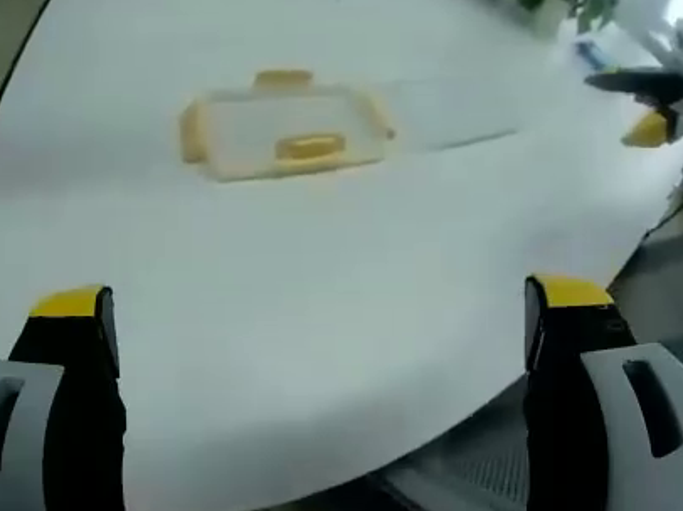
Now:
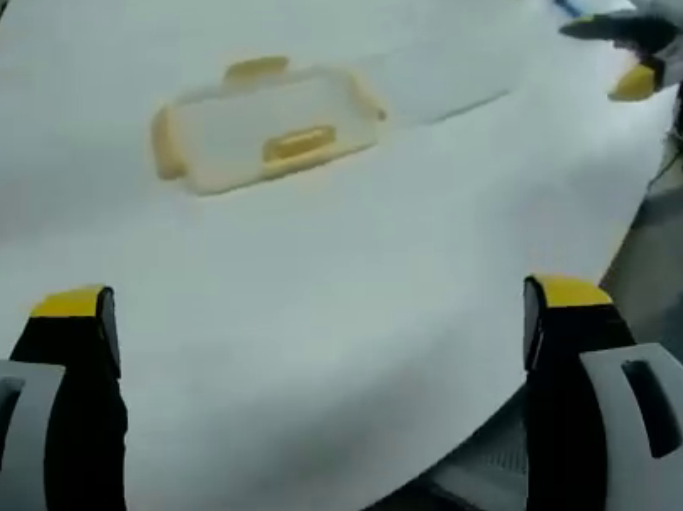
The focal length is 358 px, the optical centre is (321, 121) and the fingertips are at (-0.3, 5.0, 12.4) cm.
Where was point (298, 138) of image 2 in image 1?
[311, 141]
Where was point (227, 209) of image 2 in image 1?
[241, 198]
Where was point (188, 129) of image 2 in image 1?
[215, 123]
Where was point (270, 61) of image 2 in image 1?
[296, 73]
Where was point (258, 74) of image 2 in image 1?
[284, 84]
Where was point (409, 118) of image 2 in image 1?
[420, 142]
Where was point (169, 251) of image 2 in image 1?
[180, 226]
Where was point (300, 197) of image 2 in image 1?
[310, 198]
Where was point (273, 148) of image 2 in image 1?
[286, 147]
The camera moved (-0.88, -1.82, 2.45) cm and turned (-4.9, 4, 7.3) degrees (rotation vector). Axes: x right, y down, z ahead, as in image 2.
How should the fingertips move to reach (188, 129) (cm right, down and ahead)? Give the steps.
Match in image 1: (215, 123)
Lens distortion: small
With the camera's turn undone = (215, 123) rotated by (4.9, -4, -7.3) degrees = (186, 108)
Disparity in y = 108 − 129 = -21 px
Pixels from centre = 108 − 121 = -13 px
Depth = (focal length × move down − pixels from centre × move ahead) ÷ disparity = (358 × (-1.82) − (-13) × 2.45) ÷ (-21) = (-651.56 − (-31.85)) ÷ (-21) = -619.71 ÷ (-21) = 29.5 cm
Right of the camera ≈ -11.5 cm
Down from the camera ≈ 0.7 cm
Offset = (right, down, depth) − fingertips = (-11.5, 0.7, 29.5) − (-0.3, 5.0, 12.4) = (-11.2, -4.3, 17.1) cm
Would the fingertips close on that exact spot? no
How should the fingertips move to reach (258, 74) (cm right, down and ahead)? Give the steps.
Match in image 1: (284, 84)
Lens distortion: small
With the camera's turn undone = (284, 84) rotated by (4.9, -4, -7.3) degrees = (251, 59)
Disparity in y = 59 − 74 = -15 px
Pixels from centre = 59 − 121 = -62 px
Depth = (focal length × move down − pixels from centre × move ahead) ÷ disparity = (358 × (-1.82) − (-62) × 2.45) ÷ (-15) = (-651.56 − (-151.9)) ÷ (-15) = -499.66 ÷ (-15) = 33.3 cm
Right of the camera = (x − centre x) × depth ÷ focal length = (258 − 321) × 33.3 ÷ 358 = -5.9 cm
Down from the camera = (y − centre y) × depth ÷ focal length = (74 − 121) × 33.3 ÷ 358 = -4.4 cm
Offset = (right, down, depth) − fingertips = (-5.9, -4.4, 33.3) − (-0.3, 5.0, 12.4) = (-5.6, -9.4, 20.9) cm
Would the fingertips close on that exact spot? no
